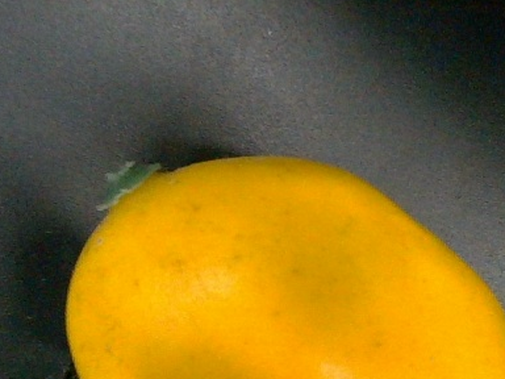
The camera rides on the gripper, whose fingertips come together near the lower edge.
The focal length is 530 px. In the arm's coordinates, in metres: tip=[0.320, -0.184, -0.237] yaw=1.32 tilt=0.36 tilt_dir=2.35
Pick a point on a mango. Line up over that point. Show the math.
Mango: pixel (309, 370)
Where the gripper would land: (286, 375)
Gap right in the picture ≈ -0.006 m, after correcting for the viewing angle (in raw pixels, the point is right of the landing spot)
Gap up in the picture ≈ 0.016 m
Picture right, in the arm's axes = (cos(yaw), sin(yaw)) = (cos(1.32), sin(1.32)) = (0.248, 0.969)
Picture up, in the arm's axes = (-sin(yaw), cos(yaw)) = (-0.969, 0.248)
Move = gap right × picture right + gap up × picture up = -0.006 × (0.248, 0.969) + 0.016 × (-0.969, 0.248) = (-0.017, -0.002) m
Target = tip + move = (0.320, -0.184) + (-0.017, -0.002) = (0.303, -0.186) m
Distance to move = √((-0.017)² + (-0.002)²) = 0.017 m
Lined up already (within 0.02 m)? 0.017 < 0.02, so yes
